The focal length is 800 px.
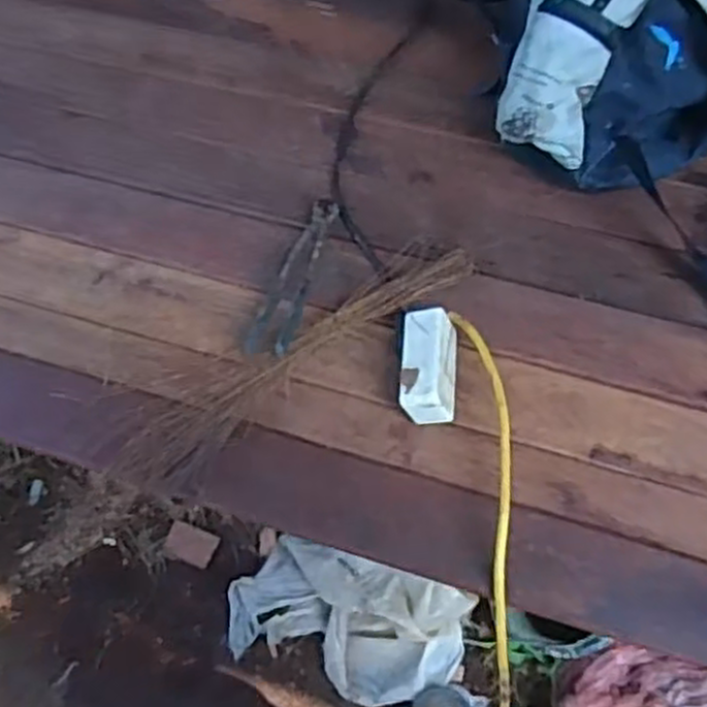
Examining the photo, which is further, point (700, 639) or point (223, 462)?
point (223, 462)

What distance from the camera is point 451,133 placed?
95.4 centimetres

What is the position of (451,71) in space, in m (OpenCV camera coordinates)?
(0.122, -0.347, 0.984)

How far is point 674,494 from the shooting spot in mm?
727

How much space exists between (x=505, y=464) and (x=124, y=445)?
372 mm

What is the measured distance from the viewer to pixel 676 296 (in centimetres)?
82.5

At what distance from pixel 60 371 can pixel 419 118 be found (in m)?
0.505

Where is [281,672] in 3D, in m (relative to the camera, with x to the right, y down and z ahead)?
(-0.116, 0.516, 1.286)

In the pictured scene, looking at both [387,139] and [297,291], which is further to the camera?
[387,139]

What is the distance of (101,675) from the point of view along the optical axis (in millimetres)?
1333

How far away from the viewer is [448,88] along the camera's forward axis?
0.978 meters

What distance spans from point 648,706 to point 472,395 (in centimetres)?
66.8

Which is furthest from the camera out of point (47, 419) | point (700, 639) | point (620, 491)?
point (47, 419)

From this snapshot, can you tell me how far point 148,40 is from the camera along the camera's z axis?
107.6 centimetres

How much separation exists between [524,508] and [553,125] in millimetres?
401

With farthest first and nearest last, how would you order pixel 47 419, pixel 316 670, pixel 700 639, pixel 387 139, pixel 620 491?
pixel 316 670 > pixel 387 139 > pixel 47 419 > pixel 620 491 > pixel 700 639

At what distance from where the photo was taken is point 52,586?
140.4cm

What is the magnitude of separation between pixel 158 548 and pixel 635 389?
956 millimetres

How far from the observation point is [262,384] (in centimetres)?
79.8

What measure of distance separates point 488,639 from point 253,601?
1.294 ft

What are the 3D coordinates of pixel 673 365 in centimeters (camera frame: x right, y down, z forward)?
(32.3, 1.3, 78.9)

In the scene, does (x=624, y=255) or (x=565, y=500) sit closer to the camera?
(x=565, y=500)

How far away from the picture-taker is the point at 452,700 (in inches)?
47.97
